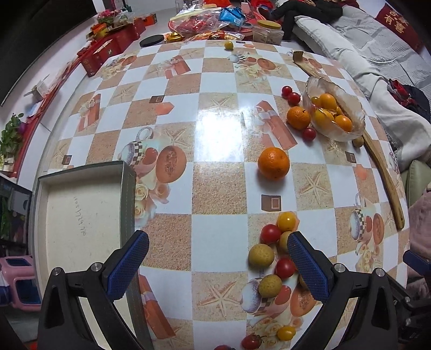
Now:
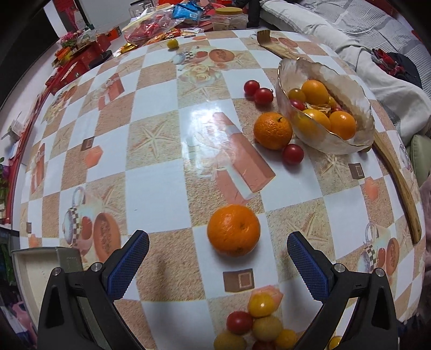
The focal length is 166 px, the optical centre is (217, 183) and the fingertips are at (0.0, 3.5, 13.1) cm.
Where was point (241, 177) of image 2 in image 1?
[277, 139]
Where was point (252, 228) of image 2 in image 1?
[286, 160]
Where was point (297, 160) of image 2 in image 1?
[311, 137]
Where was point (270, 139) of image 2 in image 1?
[297, 121]
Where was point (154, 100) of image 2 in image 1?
[218, 83]
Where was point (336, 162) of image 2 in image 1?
[336, 148]
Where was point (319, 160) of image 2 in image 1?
[325, 143]
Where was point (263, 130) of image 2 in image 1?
[293, 115]
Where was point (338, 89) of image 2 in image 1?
[345, 103]
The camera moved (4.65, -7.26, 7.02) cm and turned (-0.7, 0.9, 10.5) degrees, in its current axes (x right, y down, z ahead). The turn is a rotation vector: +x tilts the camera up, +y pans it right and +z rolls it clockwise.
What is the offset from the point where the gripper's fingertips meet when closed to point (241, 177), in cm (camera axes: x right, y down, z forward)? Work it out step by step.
Same point in image 1: (277, 139)
Lens distortion: too large to triangulate
Estimated depth ≈ 14.8 cm
Right of the camera = (x - centre x) * depth / focal length = (241 - 217) * 14.8 / 166 = 2.1 cm
Down from the camera = (y - centre y) * depth / focal length = (177 - 183) * 14.8 / 166 = -0.5 cm
From the fingertips = (right, down, depth) - fingertips = (2.1, -0.5, 14.8) - (0.0, 3.5, 13.1) = (2.1, -4.0, 1.7) cm
Between the fingers? no
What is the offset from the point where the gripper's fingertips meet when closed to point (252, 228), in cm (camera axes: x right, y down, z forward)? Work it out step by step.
Same point in image 1: (286, 160)
Lens distortion: small
Without the rotation = (286, 160) rotated by (0.7, -0.9, -10.5) degrees = (278, 146)
Disparity in y = 146 - 228 = -82 px
Pixels from centre = 146 - 183 = -37 px
Depth = (focal length * move down - pixels from centre * move ahead) / disparity = (166 * (-7.26) - (-37) * 7.02) / (-82) = (-1205.16 - (-259.74)) / (-82) = -945.42 / (-82) = 11.5 cm
Right of the camera = (x - centre x) * depth / focal length = (252 - 217) * 11.5 / 166 = 2.4 cm
Down from the camera = (y - centre y) * depth / focal length = (228 - 183) * 11.5 / 166 = 3.1 cm
From the fingertips = (right, down, depth) - fingertips = (2.4, 3.1, 11.5) - (0.0, 3.5, 13.1) = (2.4, -0.4, -1.6) cm
Between the fingers? maybe
